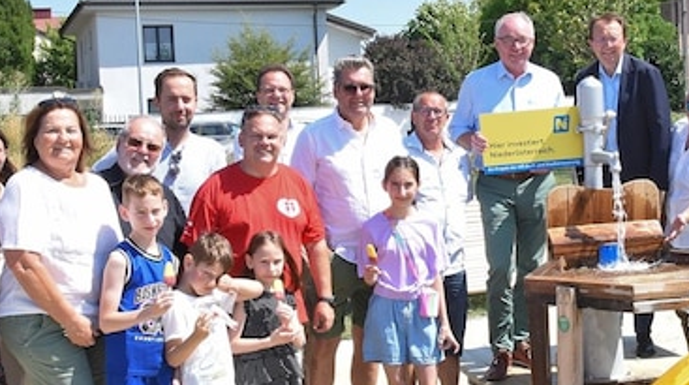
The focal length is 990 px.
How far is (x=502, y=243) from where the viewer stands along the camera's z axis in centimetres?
556

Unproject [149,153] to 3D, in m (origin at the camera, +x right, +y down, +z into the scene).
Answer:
(-0.85, -0.17, 4.50)

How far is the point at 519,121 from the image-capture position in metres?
5.32

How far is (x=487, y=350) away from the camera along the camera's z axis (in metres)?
7.35

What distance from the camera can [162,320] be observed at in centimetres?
393

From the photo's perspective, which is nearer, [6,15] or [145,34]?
[145,34]

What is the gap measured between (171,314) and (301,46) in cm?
3652

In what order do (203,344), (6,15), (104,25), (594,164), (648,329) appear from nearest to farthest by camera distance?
(203,344) → (594,164) → (648,329) → (104,25) → (6,15)

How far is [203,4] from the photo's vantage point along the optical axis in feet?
129

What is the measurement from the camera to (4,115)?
71.3ft

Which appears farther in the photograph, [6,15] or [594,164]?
[6,15]

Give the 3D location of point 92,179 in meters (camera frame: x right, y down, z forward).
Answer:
(-1.00, -0.05, 4.14)

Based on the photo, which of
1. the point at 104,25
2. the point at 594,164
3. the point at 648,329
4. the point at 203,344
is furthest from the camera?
the point at 104,25

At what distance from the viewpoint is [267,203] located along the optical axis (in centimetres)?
444

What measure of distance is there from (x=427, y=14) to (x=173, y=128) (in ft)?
109

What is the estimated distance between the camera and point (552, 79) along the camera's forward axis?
221 inches

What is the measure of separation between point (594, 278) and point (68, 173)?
2233 millimetres

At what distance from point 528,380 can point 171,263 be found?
3.00 metres

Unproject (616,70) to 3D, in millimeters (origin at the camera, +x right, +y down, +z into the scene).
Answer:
(1593, -716, 5639)

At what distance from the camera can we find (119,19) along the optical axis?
38.8m

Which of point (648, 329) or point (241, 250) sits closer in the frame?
point (241, 250)

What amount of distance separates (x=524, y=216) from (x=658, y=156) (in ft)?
2.98

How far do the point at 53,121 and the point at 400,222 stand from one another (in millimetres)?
1570
